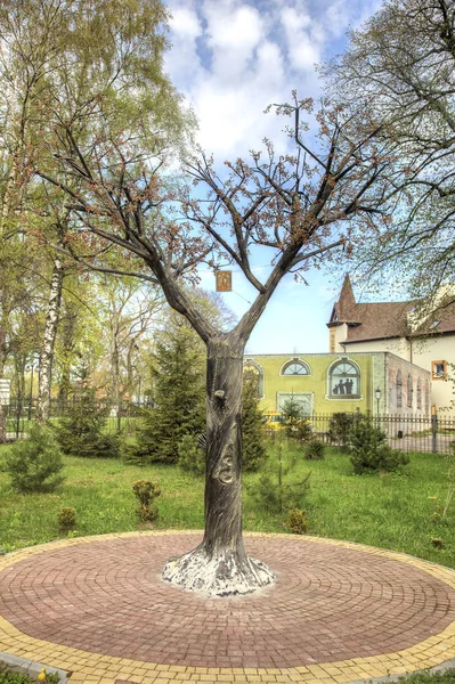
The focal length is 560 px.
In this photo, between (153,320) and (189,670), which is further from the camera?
(153,320)

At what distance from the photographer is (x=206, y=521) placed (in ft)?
20.9

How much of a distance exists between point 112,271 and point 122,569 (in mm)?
3658

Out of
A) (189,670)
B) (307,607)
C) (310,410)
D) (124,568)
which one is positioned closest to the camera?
(189,670)

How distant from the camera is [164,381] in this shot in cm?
1759

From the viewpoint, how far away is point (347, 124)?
7.75 m

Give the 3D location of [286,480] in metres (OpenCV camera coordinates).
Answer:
(1.40, 3.28, 13.27)

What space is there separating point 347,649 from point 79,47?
1998 centimetres

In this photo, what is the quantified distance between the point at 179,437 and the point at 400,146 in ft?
35.2

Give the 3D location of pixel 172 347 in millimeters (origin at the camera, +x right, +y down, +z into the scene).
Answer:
(-1806, 169, 18484)

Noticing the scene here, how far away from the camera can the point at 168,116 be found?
21.4 meters

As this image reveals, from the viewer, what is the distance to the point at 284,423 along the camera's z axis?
2198cm

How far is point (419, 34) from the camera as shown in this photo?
1602 centimetres

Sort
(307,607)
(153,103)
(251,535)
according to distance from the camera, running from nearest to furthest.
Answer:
(307,607) < (251,535) < (153,103)

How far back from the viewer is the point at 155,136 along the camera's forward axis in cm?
2106

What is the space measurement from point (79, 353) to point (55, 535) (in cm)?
1695

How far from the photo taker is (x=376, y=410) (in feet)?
104

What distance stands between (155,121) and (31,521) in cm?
1643

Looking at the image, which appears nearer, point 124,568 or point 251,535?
point 124,568

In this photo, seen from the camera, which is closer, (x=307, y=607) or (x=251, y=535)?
(x=307, y=607)

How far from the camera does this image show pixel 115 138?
766cm

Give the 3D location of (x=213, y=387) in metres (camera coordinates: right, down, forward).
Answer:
(-0.16, 0.52, 6.43)

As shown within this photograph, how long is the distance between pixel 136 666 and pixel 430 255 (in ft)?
51.0
